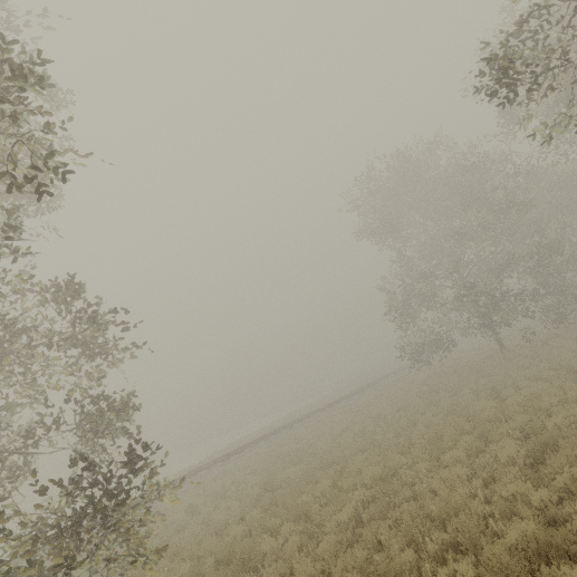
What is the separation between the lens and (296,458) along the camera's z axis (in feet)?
58.0

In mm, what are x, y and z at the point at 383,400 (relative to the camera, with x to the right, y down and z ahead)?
(7097, 8267, 26734)

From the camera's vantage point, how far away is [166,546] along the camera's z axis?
24.0 feet

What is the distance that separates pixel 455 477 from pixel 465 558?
2178mm

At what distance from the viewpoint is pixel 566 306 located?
2215 cm

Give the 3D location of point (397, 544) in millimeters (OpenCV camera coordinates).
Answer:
(2143, 4973, 7081)

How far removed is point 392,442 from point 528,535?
9.10 metres

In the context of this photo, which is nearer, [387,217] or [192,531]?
[192,531]

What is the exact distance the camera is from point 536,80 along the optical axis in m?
6.08

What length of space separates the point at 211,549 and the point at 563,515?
8624 millimetres

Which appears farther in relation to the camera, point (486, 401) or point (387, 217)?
point (387, 217)

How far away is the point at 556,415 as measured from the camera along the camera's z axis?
10.6 m

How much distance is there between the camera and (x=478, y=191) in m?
22.7

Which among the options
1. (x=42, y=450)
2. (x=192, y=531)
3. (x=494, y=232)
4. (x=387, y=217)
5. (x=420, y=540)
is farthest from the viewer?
(x=42, y=450)

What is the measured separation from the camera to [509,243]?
2486cm

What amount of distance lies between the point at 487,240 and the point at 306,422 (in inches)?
738

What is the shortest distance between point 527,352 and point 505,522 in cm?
1894

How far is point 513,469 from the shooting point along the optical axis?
7.79 meters

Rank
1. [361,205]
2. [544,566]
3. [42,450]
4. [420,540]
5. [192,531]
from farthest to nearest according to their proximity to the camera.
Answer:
[42,450] → [361,205] → [192,531] → [420,540] → [544,566]

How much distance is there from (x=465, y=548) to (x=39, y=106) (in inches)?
384

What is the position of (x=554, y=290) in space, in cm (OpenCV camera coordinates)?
(1687, 11, 2245)

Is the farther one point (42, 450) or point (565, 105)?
point (42, 450)

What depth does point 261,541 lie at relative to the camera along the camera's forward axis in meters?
9.96
